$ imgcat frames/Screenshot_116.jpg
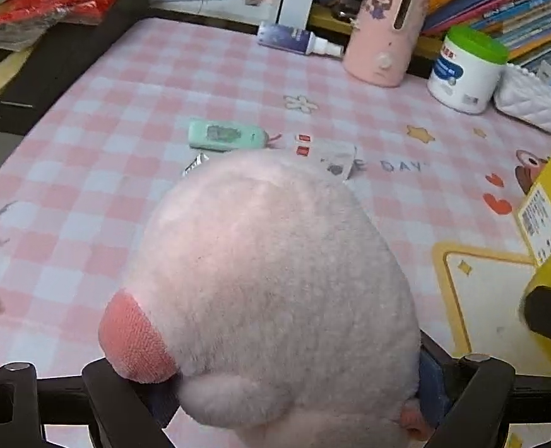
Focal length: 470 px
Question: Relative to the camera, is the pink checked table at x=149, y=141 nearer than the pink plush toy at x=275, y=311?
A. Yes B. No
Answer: B

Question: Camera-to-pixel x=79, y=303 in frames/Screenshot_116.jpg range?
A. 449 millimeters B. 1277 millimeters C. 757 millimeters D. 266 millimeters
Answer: D

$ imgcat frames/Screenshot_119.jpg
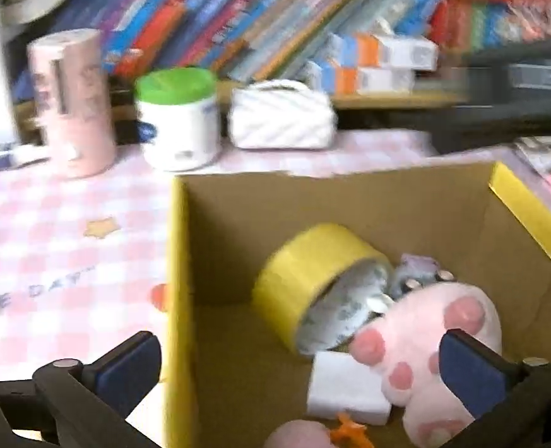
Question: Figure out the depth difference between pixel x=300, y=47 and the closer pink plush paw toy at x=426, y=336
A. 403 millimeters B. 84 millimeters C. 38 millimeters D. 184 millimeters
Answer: A

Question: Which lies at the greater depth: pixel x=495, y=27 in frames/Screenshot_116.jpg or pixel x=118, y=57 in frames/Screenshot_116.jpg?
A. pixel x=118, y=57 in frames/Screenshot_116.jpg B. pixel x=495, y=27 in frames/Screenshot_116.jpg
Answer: B

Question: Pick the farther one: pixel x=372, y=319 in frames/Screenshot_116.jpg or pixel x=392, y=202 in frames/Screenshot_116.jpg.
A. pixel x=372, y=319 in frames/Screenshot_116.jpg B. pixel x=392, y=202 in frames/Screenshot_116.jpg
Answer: B

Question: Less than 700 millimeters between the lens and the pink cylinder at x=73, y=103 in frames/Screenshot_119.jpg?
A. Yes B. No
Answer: A

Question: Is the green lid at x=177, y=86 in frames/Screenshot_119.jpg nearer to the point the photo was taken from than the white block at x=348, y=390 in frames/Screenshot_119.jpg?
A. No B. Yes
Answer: A

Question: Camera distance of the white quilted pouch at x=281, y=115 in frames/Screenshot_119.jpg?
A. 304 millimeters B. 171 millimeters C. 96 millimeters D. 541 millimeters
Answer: D

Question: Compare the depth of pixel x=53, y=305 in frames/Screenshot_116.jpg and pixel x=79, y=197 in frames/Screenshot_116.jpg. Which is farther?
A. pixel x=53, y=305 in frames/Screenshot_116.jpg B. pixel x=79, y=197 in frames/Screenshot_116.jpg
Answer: B

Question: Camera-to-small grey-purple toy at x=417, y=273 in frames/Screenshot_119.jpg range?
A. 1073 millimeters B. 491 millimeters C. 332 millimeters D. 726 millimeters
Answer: C

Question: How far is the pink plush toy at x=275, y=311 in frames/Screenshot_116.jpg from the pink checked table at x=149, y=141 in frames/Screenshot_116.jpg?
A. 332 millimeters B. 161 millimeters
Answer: A

